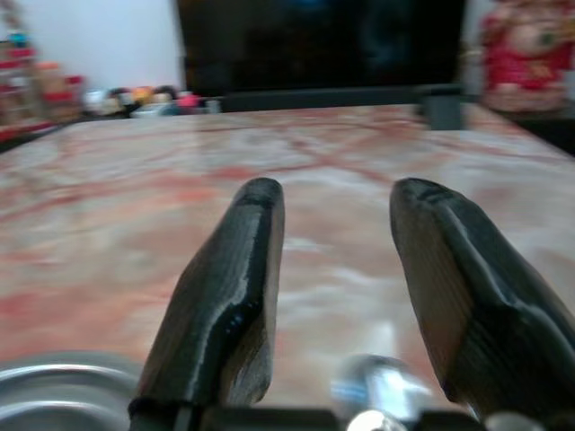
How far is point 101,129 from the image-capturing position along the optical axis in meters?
0.87

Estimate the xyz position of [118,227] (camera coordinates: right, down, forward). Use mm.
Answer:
(-170, 13, 366)

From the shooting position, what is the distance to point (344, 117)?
785 millimetres

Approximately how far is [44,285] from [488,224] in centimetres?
32.2

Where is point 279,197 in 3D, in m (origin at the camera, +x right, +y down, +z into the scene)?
(-0.002, -0.004, 0.089)

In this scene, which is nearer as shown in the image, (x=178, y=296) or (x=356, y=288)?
(x=178, y=296)

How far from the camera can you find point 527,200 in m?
0.35

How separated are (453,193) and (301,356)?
15.9cm

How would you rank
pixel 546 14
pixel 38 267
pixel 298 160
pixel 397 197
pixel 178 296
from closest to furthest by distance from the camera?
pixel 178 296
pixel 397 197
pixel 38 267
pixel 298 160
pixel 546 14

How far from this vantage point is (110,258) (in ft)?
1.04

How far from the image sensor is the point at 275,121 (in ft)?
2.64

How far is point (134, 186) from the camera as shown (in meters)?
0.46

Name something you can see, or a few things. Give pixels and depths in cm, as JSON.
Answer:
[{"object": "spoon", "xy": [382, 391], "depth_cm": 16.1}]

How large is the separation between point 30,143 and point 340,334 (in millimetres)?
867

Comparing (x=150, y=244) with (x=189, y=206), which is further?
(x=189, y=206)

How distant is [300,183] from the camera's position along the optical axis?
42.9 cm

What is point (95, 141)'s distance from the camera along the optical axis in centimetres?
78.4

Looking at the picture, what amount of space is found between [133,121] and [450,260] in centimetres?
95.3
